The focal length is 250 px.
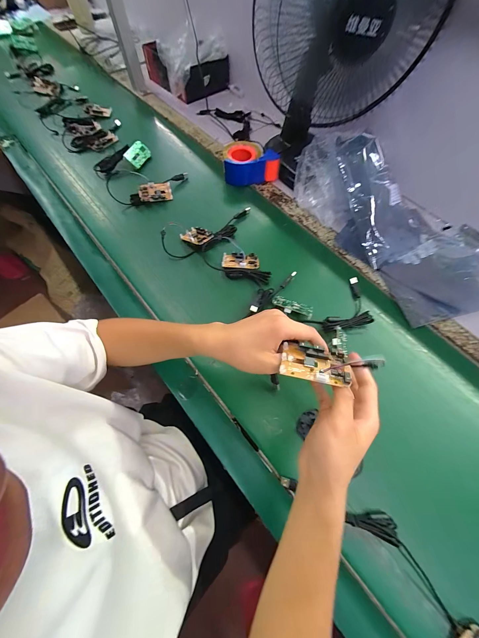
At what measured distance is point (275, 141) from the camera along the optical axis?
745mm

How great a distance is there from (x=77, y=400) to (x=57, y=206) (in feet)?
1.942

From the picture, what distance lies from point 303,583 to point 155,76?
1510mm

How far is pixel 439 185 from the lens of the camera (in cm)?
66.1

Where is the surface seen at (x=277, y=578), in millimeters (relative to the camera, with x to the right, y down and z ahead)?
(40, 272, 260)

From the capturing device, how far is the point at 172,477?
0.454 metres

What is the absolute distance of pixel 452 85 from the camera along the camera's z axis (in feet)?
1.687

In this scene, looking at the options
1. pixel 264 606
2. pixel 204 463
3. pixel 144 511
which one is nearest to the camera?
pixel 264 606

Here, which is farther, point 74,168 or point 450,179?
point 74,168

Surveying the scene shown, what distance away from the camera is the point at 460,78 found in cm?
50.1

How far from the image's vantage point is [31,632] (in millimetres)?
161

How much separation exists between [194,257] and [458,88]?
2.149 feet

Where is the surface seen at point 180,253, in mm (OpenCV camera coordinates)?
(-142, -156, 594)

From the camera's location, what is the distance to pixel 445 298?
528 mm

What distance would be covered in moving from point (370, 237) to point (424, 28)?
0.362 m

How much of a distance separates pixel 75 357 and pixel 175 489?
0.297 m

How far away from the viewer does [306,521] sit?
262 millimetres

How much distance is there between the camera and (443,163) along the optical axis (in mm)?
621

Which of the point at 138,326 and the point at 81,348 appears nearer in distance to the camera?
the point at 81,348

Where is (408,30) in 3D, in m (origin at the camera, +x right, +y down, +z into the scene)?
(0.303, -0.518, 0.445)

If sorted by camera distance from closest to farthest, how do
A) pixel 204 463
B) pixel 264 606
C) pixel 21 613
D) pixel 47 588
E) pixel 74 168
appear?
1. pixel 21 613
2. pixel 47 588
3. pixel 264 606
4. pixel 204 463
5. pixel 74 168

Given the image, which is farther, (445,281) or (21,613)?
(445,281)

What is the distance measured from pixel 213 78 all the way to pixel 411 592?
4.582ft
